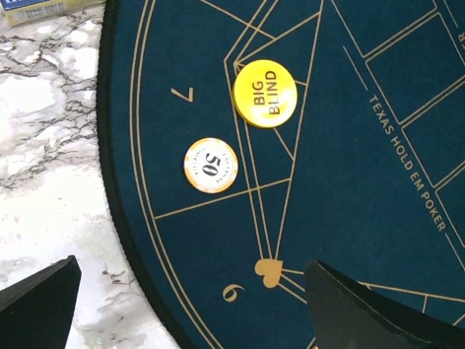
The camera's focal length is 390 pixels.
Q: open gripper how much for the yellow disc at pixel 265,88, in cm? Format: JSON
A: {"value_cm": 5.0}
